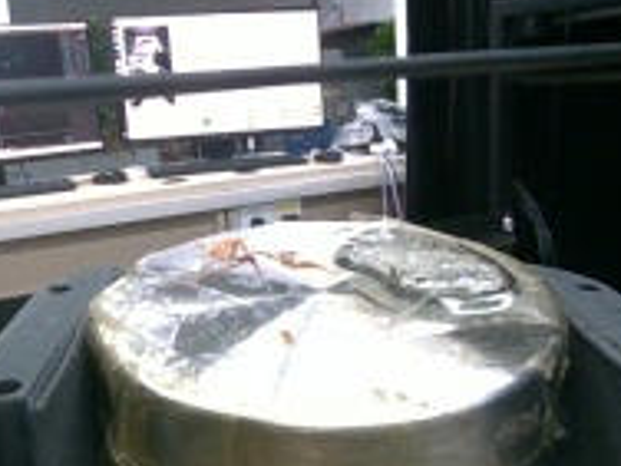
In this image, is the foil-wrapped metal lid seen at <325, 388> over 6 inches away from the camera?
Answer: No.
Distance of the spot at pixel <153, 203> from the lens? Report lengths in inches.
Answer: 60.0 inches.
Let me check the distance from the spot at pixel <206, 209> to the spot at pixel <153, 203>. Report lengths in inches.
Answer: 4.7 inches.
Which is nearest the camera out of the spot at pixel <599, 391> and the spot at pixel <206, 209>?
Answer: The spot at pixel <599, 391>.
How much more distant than the spot at pixel <609, 335> is the spot at pixel <348, 209>? Report lengths in inches.
Answer: 66.8 inches.
how far is it the spot at pixel <348, 209> to the foil-wrapped metal lid seen at <325, 388>
Report lengths in inches.
Answer: 67.5 inches.
How far away from the viewer does the spot at pixel <130, 404> sit? Report lengths in inches.
Answer: 2.9 inches.
The spot at pixel <454, 424> — depth? Report lengths in inches.
Answer: 2.7 inches.
